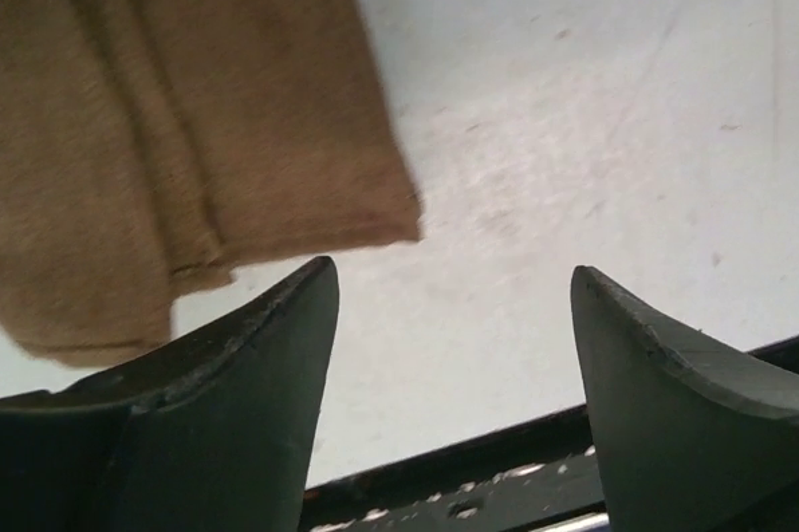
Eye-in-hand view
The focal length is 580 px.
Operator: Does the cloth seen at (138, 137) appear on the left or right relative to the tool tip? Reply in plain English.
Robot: From the hand's current position, the cloth seen at (138, 137) is to the left.
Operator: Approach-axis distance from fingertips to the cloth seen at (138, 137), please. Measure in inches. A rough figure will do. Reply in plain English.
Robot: The fingertips would draw even with the cloth seen at (138, 137) after a forward move of 2 in.
